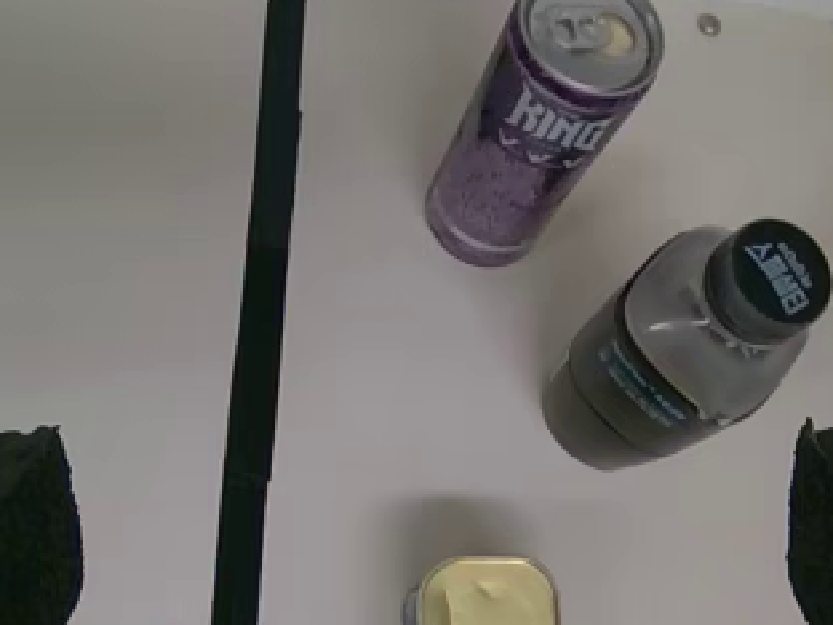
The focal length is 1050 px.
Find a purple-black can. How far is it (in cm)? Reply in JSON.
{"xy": [575, 60], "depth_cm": 36.6}
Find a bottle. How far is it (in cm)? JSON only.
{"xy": [700, 335], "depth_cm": 36.4}
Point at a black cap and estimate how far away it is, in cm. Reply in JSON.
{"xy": [764, 279], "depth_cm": 34.4}
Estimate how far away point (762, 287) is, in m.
0.343
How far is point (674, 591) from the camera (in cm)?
47.9
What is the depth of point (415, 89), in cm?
51.7
